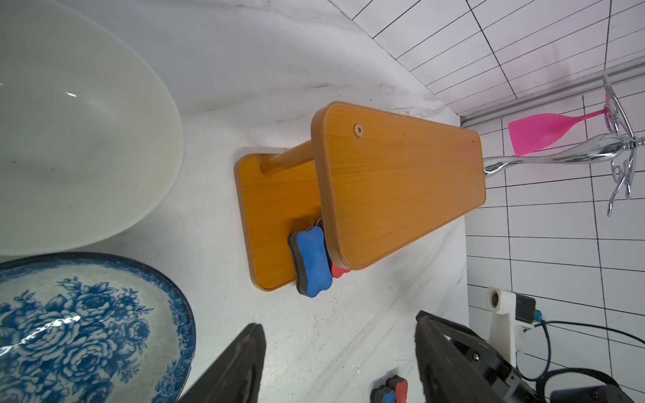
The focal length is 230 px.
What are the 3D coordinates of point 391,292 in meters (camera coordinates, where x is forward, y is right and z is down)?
(0.392, 0.103, 0.146)

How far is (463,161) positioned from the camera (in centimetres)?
27.5

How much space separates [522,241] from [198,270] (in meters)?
0.768

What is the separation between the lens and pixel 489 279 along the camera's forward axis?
0.674 meters

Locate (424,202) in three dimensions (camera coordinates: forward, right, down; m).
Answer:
(0.208, 0.085, -0.001)

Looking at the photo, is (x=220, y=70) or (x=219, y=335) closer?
(x=219, y=335)

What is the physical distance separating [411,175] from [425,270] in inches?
13.54

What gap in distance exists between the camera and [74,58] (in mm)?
151

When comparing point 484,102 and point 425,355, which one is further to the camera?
point 484,102

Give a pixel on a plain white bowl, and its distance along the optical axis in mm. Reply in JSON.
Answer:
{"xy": [69, 122], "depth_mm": 163}

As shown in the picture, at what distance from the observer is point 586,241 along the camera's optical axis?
53.0cm

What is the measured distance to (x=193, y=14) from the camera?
0.226 metres

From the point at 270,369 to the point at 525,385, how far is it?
0.295m

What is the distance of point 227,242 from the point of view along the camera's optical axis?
0.227 metres

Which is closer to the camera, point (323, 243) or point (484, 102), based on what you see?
point (323, 243)

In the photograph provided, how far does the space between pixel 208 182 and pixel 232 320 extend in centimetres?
12.9

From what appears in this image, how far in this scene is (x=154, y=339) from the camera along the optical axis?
0.537 feet

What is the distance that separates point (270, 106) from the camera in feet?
0.896
